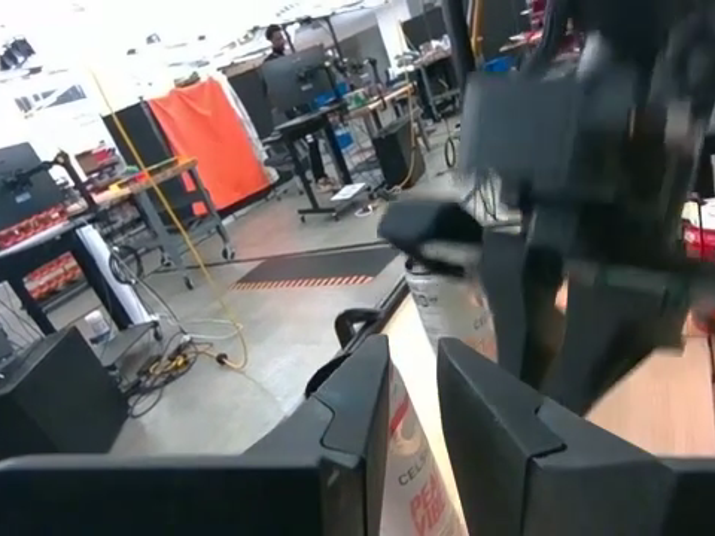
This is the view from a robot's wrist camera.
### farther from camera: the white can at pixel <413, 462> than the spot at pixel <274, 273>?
No.

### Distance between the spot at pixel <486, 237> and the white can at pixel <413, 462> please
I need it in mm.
Looks like 146 mm.

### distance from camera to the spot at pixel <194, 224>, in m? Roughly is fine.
Close to 5.19 m.

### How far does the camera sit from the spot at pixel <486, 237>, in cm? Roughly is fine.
About 20 cm from the camera.

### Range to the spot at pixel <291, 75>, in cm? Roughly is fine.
Estimated at 421 cm.

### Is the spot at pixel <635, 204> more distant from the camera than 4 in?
Yes.

